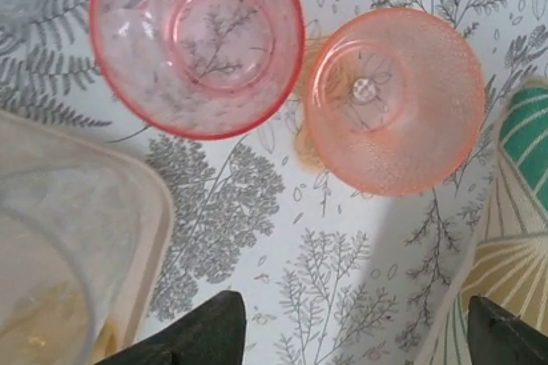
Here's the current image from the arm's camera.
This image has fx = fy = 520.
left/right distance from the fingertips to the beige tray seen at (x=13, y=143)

Maybe 7.5 in left.

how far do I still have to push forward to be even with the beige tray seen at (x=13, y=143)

5.6 in more.

